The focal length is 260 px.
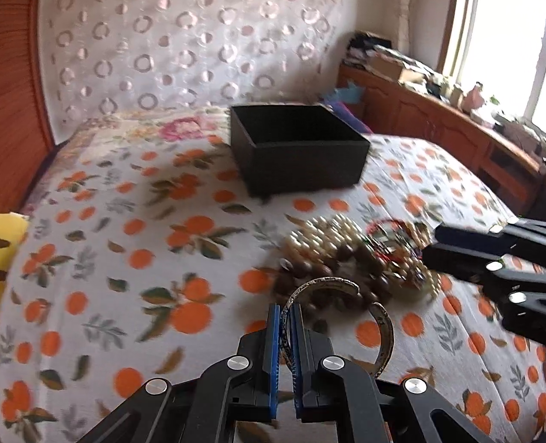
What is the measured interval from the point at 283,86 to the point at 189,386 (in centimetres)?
226.7

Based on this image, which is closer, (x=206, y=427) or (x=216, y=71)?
(x=206, y=427)

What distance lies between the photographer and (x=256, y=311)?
0.17 m

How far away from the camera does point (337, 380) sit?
64mm

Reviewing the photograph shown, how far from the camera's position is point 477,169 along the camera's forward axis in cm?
105.7

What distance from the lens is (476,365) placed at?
134 millimetres

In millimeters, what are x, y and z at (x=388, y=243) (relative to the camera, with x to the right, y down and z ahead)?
(97, 17, 206)

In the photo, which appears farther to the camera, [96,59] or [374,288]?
[96,59]

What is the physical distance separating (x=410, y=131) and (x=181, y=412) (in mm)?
1809

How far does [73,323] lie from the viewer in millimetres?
141

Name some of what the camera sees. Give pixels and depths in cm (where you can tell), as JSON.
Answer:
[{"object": "bed", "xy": [114, 254], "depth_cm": 19.3}, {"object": "metal bangle", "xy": [341, 293]}]

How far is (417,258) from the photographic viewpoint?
0.608 feet

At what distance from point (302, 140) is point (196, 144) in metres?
0.15

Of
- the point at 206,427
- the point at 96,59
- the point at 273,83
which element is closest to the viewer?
the point at 206,427

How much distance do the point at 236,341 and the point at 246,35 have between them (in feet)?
7.02

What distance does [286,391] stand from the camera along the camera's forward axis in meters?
0.13

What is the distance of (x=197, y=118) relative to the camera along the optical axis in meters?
1.15

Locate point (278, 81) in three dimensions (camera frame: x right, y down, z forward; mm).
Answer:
(31, -1161, 1965)
